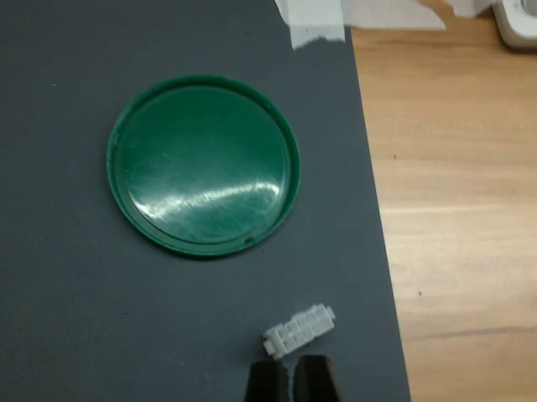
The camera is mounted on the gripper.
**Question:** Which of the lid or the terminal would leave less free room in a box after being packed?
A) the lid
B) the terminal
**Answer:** A

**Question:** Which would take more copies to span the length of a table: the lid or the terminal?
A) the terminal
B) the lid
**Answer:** A

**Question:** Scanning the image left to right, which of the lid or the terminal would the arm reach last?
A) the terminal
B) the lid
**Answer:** A

